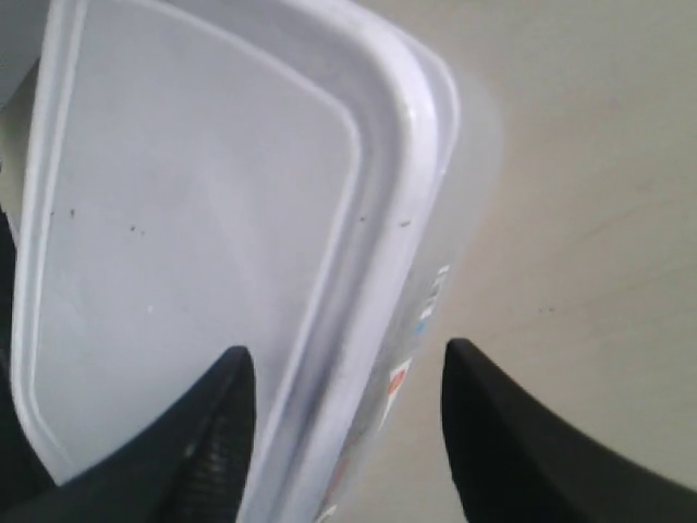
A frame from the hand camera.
Distance of pixel column 571, row 74 from the lens in centimetres? Use a full sentence. Answer: In camera coordinates, pixel column 571, row 74 has a depth of 13.5 cm.
How far off is pixel column 512, row 63 from whoever took this picture in centimetres? Use a full sentence. Answer: The distance from the camera to pixel column 512, row 63 is 14.2 cm.
Which is the more faraway one, pixel column 183, row 375 or pixel column 41, row 282? Use a full sentence. Answer: Checking pixel column 183, row 375 against pixel column 41, row 282, the farther from the camera turns out to be pixel column 41, row 282.
Find the depth of pixel column 624, row 96. I need it in centimetres. Use a full sentence. Answer: In camera coordinates, pixel column 624, row 96 has a depth of 12.9 cm.
How far away does pixel column 80, row 195 sit from the point where this was shot in centimetres? Use a full sentence. Answer: The depth of pixel column 80, row 195 is 16.7 cm.
How far from the camera would you say pixel column 576, row 467 is in centimetres? Use a full sentence. Answer: The camera sees pixel column 576, row 467 at a depth of 7.2 cm.
Between pixel column 512, row 63 and pixel column 624, row 96, how far is it in centimetres? Use a full sentence. Answer: Pixel column 624, row 96 and pixel column 512, row 63 are 2.9 cm apart.
